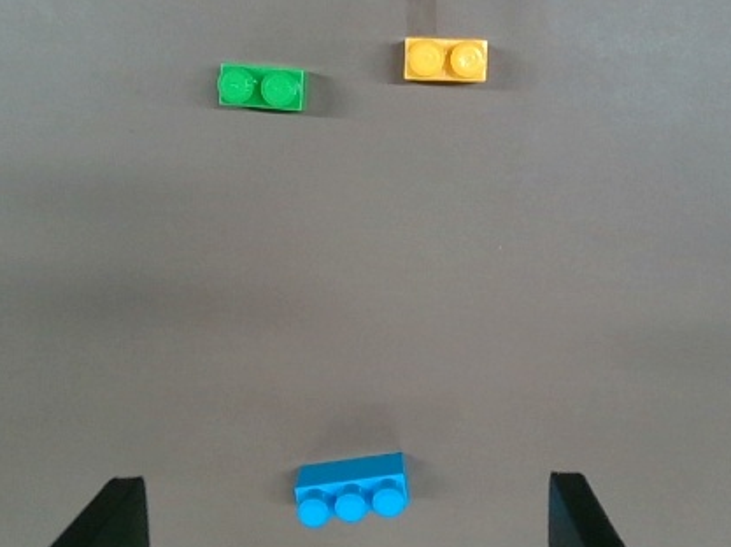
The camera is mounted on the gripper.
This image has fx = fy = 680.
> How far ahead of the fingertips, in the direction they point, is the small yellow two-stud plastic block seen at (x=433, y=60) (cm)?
35.2
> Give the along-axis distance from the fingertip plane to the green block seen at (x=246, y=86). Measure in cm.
34.6
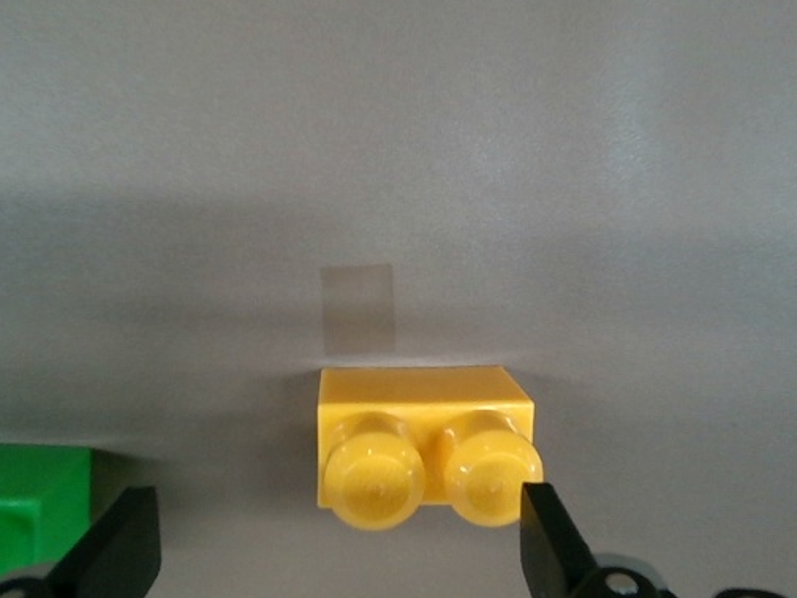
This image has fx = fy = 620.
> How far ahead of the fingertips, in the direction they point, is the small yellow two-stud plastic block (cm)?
0.6
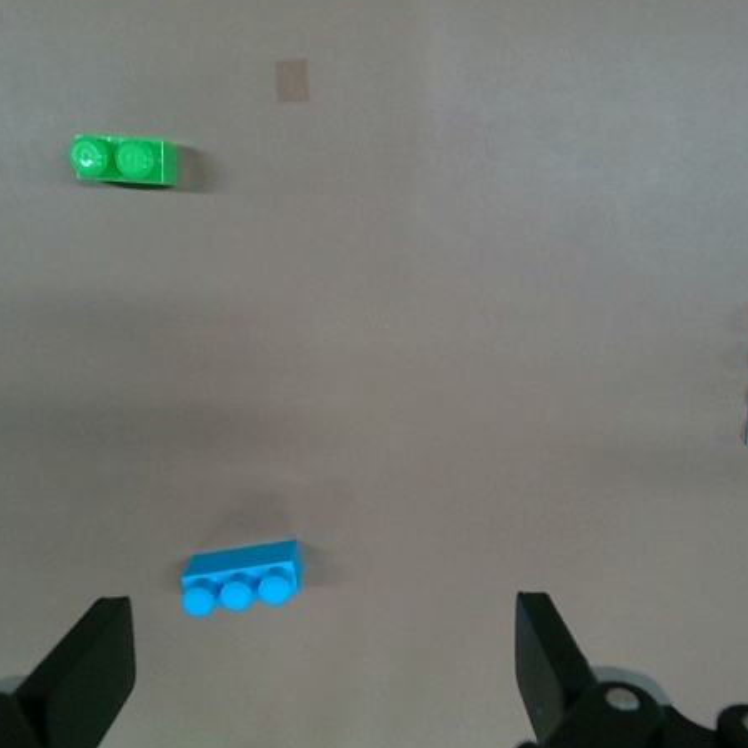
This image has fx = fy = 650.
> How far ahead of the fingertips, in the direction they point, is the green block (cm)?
29.7
